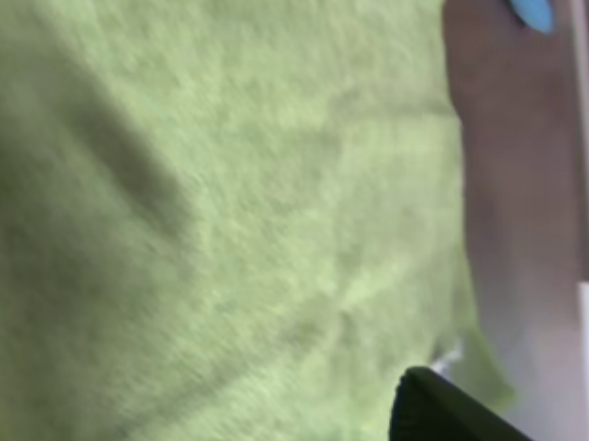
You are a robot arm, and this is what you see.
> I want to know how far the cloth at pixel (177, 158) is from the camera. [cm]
13.3 centimeters
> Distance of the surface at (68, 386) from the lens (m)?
0.103 meters
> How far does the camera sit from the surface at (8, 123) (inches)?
3.7 inches
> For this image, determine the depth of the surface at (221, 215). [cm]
14.8 centimeters
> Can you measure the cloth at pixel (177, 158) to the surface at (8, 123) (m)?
0.045 meters
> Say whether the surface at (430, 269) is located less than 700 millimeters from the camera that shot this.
Yes
